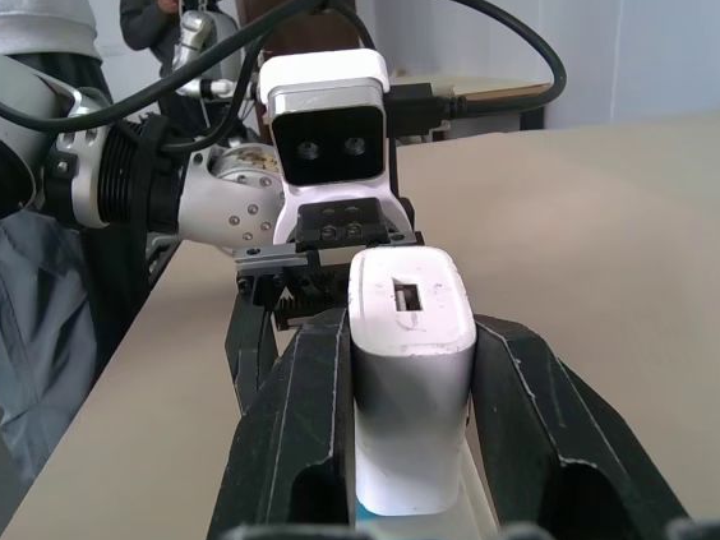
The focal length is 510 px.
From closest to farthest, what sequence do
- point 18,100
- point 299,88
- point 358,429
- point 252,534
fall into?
point 252,534 → point 358,429 → point 299,88 → point 18,100

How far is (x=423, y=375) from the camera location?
0.085 metres

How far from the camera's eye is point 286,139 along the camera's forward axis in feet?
0.600

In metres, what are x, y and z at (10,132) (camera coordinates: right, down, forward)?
(-0.161, -0.064, 0.234)

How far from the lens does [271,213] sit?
0.891ft

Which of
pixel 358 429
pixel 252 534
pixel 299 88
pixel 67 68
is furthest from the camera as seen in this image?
pixel 67 68

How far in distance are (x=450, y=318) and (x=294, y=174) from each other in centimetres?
12.5

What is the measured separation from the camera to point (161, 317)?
0.298 metres

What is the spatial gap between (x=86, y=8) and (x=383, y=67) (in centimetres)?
85.9

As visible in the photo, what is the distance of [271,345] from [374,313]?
8.7 cm

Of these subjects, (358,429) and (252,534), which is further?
(358,429)

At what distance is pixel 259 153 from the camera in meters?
0.282

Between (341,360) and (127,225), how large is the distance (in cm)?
23.8

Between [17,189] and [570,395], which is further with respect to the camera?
[17,189]

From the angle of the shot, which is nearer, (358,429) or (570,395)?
(570,395)

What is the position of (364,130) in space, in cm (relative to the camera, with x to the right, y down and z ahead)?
(0.2, -5.0, 18.4)

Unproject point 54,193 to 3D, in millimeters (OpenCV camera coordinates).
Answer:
(-153, -38, 254)

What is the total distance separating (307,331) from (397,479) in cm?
4.0

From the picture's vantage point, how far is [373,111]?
177 mm

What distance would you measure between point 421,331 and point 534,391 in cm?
2.4

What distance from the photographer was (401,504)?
0.105 metres

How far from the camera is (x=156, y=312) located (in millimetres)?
304

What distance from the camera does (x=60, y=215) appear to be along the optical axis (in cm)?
26.4
